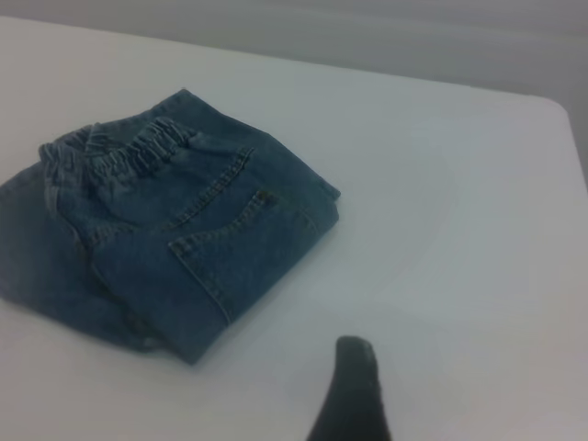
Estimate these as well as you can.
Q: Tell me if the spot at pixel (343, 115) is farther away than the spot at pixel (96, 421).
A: yes
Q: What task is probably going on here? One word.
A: folding
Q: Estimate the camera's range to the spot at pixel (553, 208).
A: 59.9 cm
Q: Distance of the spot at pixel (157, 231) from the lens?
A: 49.3 cm
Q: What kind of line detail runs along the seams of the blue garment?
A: visible contrast stitching
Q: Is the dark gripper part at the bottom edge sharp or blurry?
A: blurry, out of focus
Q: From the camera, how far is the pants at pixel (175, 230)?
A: 50.7 cm
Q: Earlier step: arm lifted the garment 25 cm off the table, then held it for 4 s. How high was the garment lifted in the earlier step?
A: 25 cm
